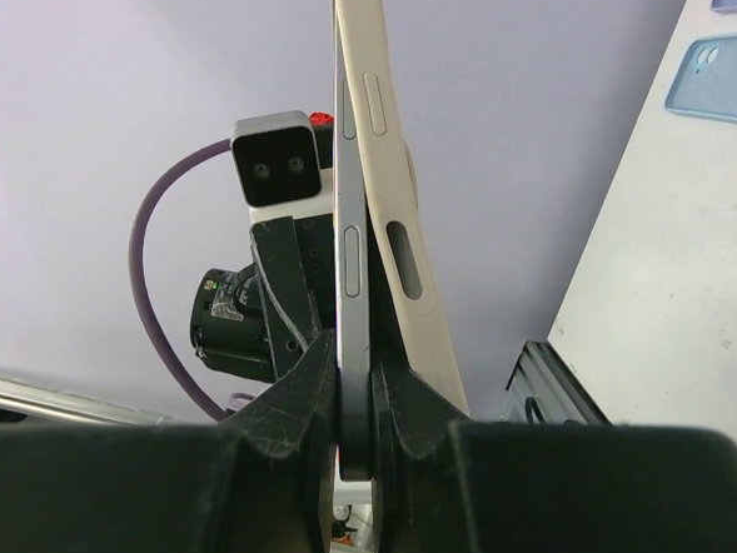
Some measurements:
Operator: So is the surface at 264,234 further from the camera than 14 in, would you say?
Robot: No.
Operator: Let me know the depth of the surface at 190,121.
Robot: 25.8 in.
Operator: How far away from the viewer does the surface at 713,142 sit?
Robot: 18.4 in.
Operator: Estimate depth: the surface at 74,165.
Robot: 26.6 in.
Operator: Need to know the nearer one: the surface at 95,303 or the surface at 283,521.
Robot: The surface at 283,521.
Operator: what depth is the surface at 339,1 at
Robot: 5.1 in.
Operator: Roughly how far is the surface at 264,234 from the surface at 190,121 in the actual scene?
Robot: 19.6 in.
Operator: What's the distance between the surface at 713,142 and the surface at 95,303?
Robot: 32.0 in.
